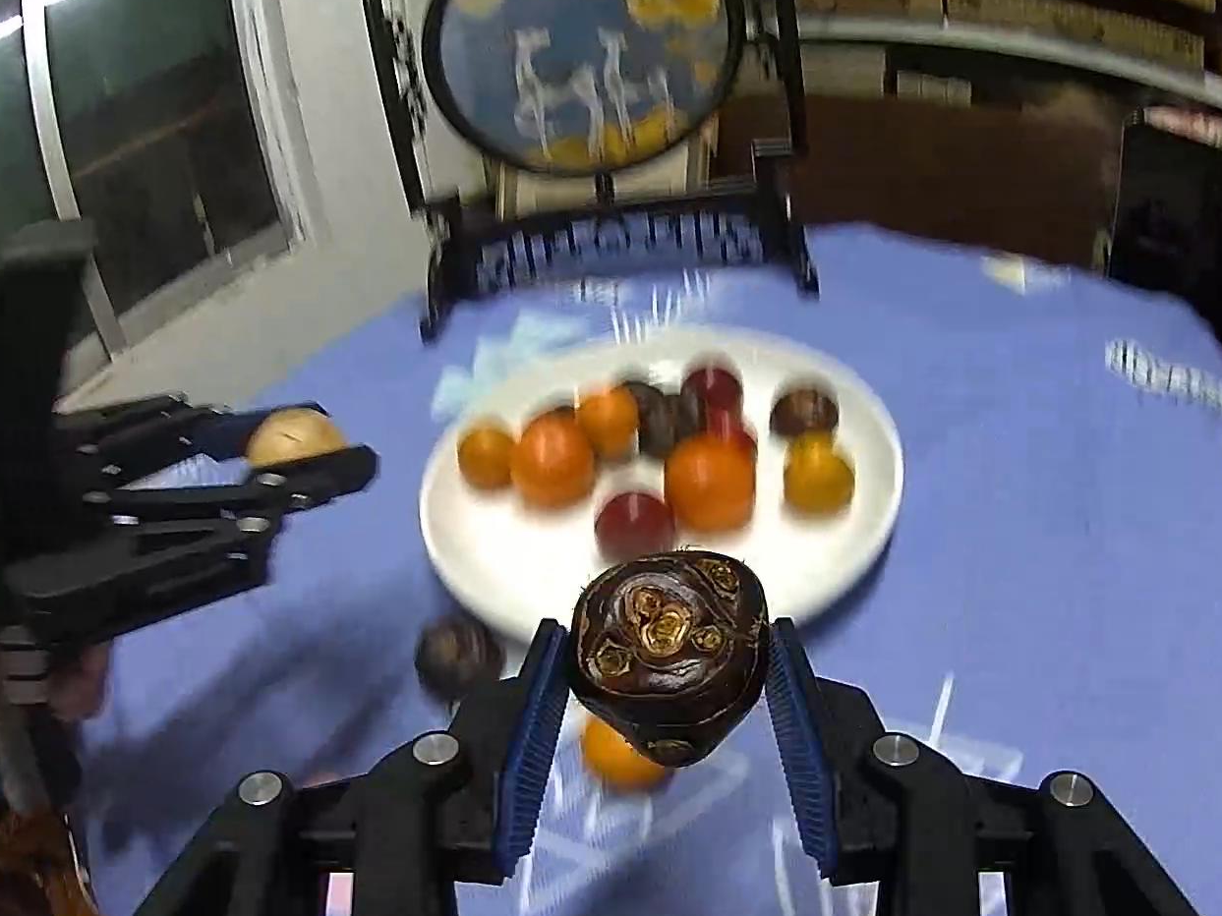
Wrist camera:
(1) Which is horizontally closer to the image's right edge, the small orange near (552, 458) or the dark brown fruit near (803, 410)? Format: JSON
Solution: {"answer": "the dark brown fruit"}
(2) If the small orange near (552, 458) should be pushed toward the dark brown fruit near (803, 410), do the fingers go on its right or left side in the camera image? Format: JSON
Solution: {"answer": "left"}
